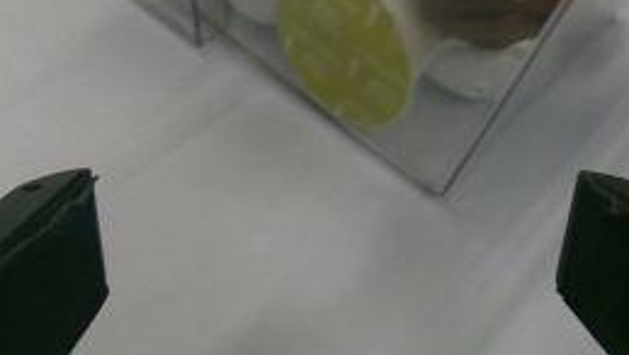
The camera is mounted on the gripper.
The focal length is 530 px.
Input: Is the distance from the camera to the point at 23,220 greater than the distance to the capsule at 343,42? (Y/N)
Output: N
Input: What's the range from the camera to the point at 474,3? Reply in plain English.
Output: The depth is 13.1 cm.
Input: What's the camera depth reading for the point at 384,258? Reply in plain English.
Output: Estimated at 15.9 cm.
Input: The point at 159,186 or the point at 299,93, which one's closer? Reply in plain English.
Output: The point at 159,186, I think.
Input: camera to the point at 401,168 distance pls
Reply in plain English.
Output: Its depth is about 17.9 cm.
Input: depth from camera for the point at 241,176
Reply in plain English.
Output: It's about 17.3 cm away.
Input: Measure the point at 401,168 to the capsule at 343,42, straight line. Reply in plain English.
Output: Close to 4.8 cm.
